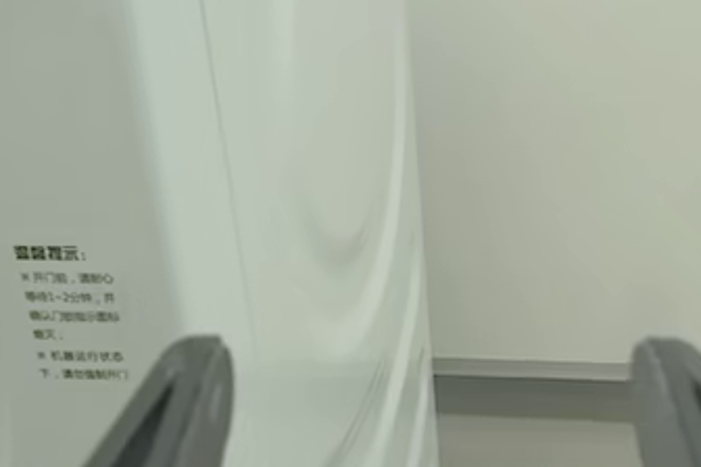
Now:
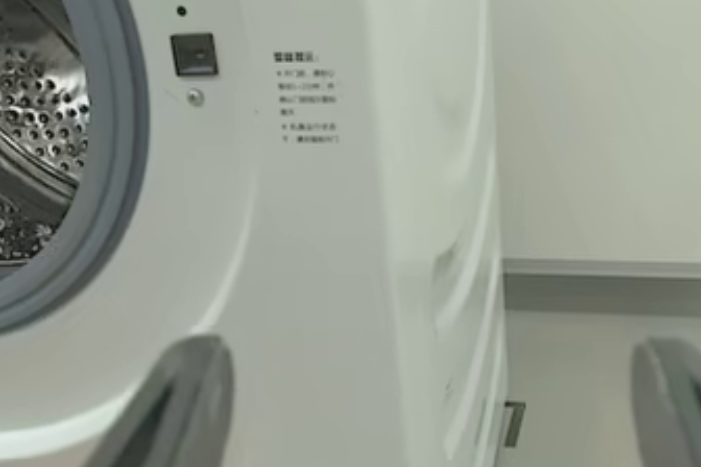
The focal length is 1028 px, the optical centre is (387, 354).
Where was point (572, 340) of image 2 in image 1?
[521, 462]
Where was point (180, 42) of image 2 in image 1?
out of view
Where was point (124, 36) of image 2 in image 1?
out of view
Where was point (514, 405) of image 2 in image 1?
out of view
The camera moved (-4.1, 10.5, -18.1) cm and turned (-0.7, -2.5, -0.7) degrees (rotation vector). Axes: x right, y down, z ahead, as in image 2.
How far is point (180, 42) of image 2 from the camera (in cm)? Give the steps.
In image 1: out of view, so can't triangulate
Depth by eye ≈ 50.4 cm
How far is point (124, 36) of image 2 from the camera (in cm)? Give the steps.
In image 1: out of view, so can't triangulate
Depth by eye ≈ 50.9 cm
